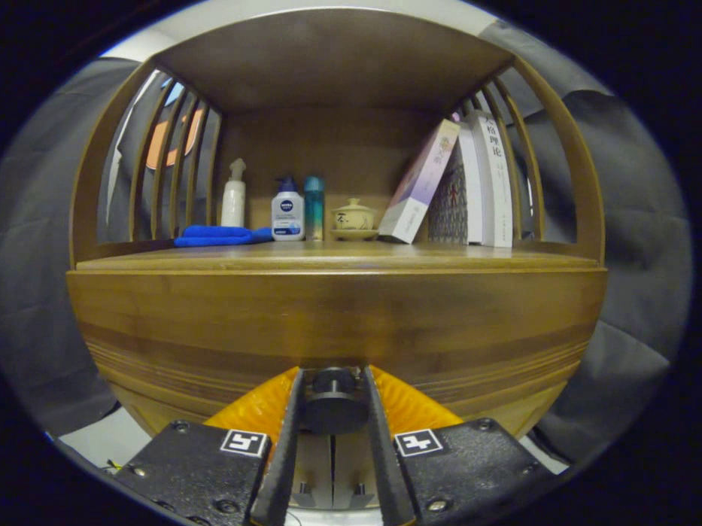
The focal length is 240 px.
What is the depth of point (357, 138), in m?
0.433
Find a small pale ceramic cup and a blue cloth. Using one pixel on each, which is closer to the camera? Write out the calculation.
Small pale ceramic cup: at (355, 215), depth: about 38.8 cm
Blue cloth: at (201, 235), depth: about 33.0 cm
Depths: 33.0 < 38.8
Closer to the camera: blue cloth
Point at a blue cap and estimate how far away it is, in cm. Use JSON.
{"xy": [311, 183], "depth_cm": 42.1}
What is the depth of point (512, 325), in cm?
13.7
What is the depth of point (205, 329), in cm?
13.5
